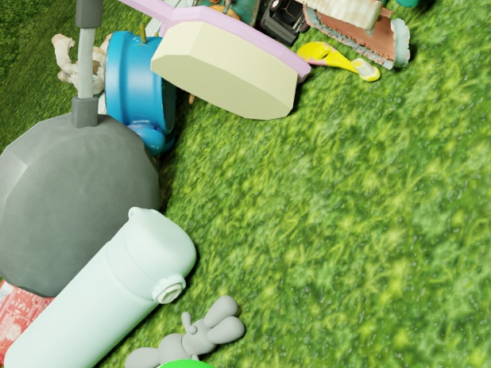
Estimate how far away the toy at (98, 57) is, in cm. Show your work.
Edge pixels: (53, 36), (100, 94)
Actual size parallel to the image plane ≈ 9.0 cm
Apparent size = sqrt((100 - 53)^2 + (94 - 36)^2) = 75 px
Focal length ≈ 730 px
Depth = focal length * actual size / apparent size = 730 * 9.0 / 75 = 87.6 cm
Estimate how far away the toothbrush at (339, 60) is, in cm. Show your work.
Edge pixels: (298, 48), (380, 72)
Actual size parallel to the image plane ≈ 6.7 cm
Apparent size = sqrt((380 - 298)^2 + (72 - 48)^2) = 85 px
Depth = focal length * actual size / apparent size = 730 * 6.7 / 85 = 57.5 cm
